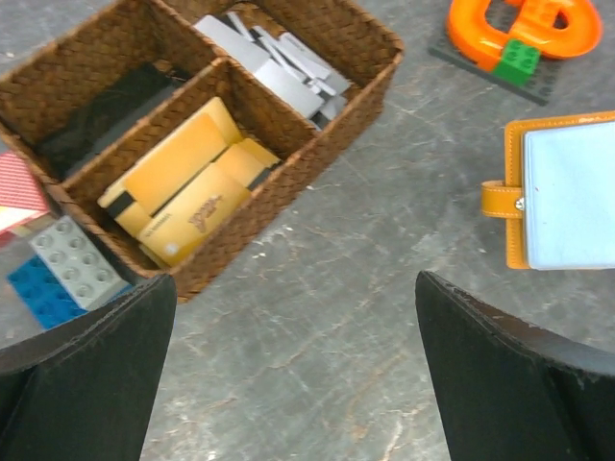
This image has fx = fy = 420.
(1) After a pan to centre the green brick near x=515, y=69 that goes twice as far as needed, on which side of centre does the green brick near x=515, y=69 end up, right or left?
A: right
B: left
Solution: B
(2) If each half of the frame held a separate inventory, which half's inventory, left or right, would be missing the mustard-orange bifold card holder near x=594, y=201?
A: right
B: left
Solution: B
